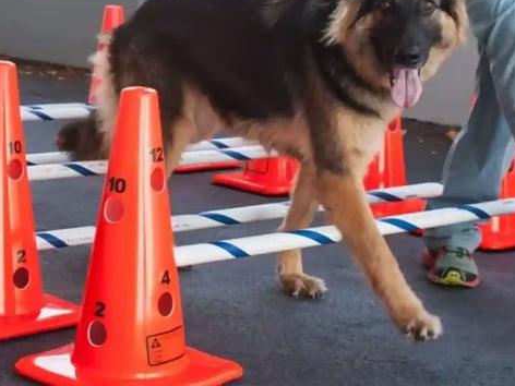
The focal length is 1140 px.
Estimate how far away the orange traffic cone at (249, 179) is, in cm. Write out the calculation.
Edges: (212, 176), (295, 176)
Real size: about 35.3 cm
Size in pixels = 295 - 212 = 83 px
Depth = focal length * real size / size in pixels = 1140 * 35.3 / 83 = 484.8 cm
